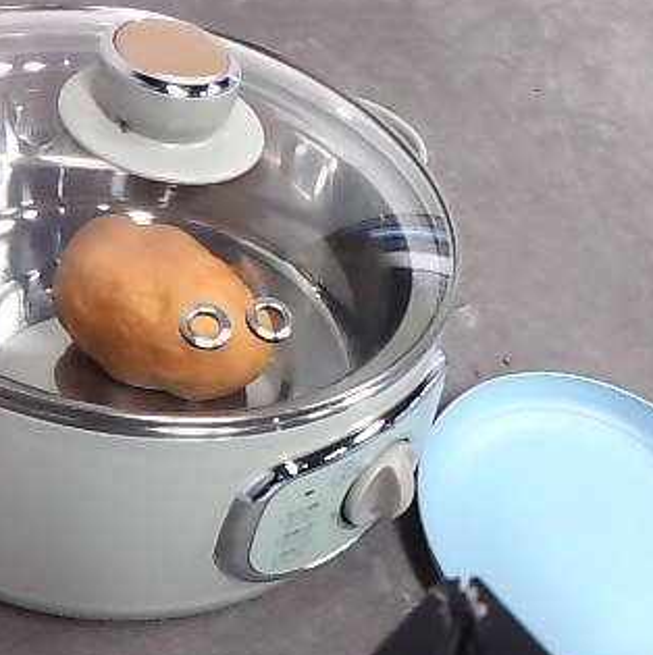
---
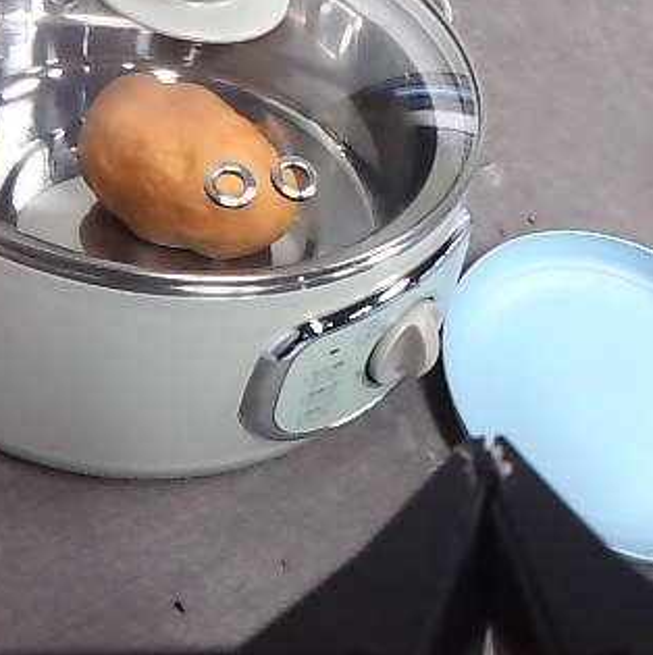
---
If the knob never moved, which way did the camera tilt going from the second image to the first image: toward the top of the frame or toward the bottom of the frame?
toward the top of the frame
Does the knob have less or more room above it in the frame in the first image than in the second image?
more
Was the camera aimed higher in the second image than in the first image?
no
